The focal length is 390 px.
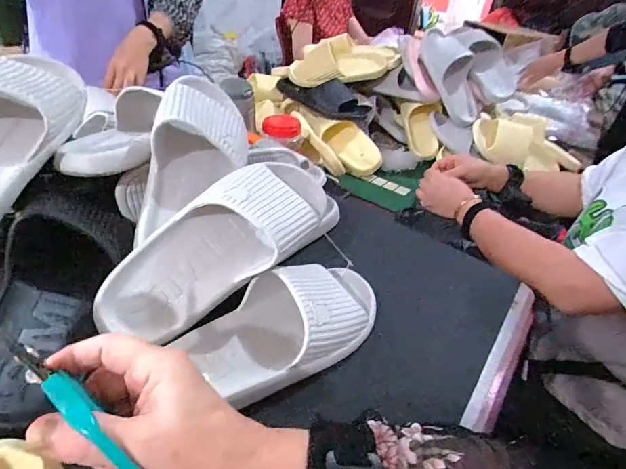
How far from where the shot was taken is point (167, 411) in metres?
0.21

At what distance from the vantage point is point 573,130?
1644 millimetres

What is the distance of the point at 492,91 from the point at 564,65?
1.11m

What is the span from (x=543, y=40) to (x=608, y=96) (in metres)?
0.52

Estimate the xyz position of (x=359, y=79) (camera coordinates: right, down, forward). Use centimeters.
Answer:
(13.9, -46.4, 116.2)

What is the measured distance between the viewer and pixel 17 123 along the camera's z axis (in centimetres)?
39.2

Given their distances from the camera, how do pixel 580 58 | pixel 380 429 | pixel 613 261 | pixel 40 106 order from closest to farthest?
pixel 380 429
pixel 40 106
pixel 613 261
pixel 580 58

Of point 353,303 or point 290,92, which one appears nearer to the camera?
point 353,303

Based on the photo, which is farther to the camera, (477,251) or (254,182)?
(477,251)

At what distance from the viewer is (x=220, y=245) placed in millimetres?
402

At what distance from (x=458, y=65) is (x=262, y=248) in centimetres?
88.7

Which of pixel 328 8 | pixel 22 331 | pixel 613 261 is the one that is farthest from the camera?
pixel 328 8

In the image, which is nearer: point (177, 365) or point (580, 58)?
point (177, 365)

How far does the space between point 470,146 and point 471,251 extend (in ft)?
1.54

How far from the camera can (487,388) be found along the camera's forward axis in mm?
375

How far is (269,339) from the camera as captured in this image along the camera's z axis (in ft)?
1.25

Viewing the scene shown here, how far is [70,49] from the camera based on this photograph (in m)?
0.89

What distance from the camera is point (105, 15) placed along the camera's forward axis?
0.89 m

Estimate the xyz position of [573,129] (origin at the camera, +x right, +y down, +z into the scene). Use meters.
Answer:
(1.106, -0.445, 1.645)

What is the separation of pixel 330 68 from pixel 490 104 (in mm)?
466

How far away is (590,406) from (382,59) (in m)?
0.98

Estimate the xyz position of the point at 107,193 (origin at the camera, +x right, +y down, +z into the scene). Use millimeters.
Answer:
(-237, -47, 447)

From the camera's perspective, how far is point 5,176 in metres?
0.36
